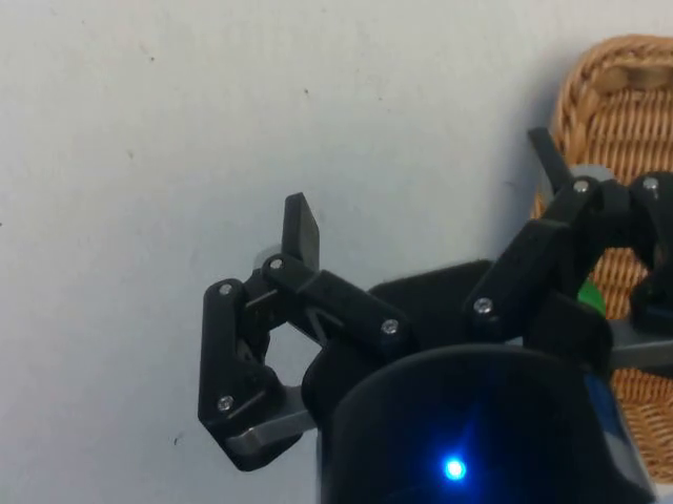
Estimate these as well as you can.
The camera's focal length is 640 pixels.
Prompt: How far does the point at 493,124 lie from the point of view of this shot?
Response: 417 millimetres.

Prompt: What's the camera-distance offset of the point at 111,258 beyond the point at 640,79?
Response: 95 millimetres.

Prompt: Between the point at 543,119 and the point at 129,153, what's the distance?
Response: 274 millimetres.

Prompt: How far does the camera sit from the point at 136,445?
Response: 550 millimetres.

